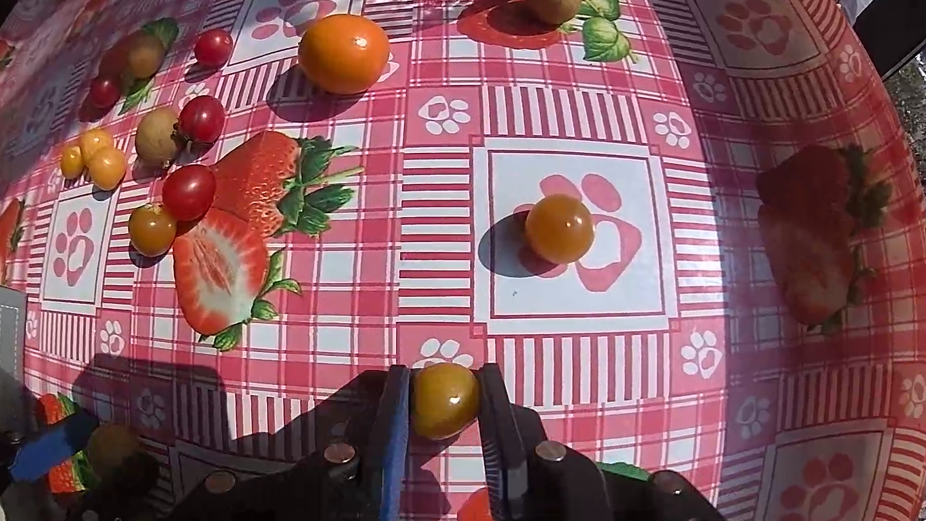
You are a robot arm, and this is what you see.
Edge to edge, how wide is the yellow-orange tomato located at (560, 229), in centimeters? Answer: ~2.2 cm
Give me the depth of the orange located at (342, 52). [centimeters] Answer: ~12.4 cm
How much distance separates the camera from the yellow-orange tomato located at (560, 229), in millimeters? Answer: ~119 mm
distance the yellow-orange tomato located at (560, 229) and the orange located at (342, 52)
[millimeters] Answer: ~99 mm
